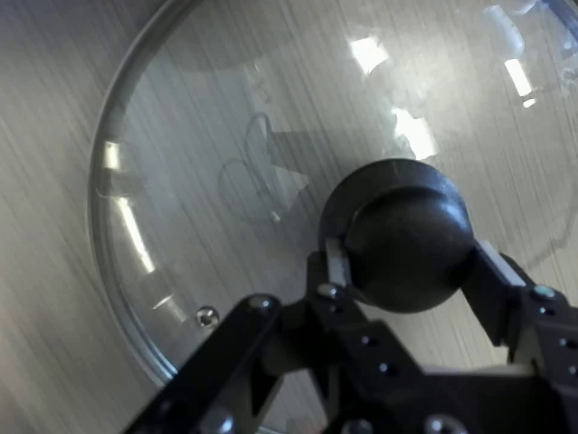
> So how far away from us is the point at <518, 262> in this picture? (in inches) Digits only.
8.4
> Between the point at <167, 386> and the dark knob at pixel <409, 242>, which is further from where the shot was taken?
dark knob at pixel <409, 242>
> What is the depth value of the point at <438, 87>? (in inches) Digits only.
7.7
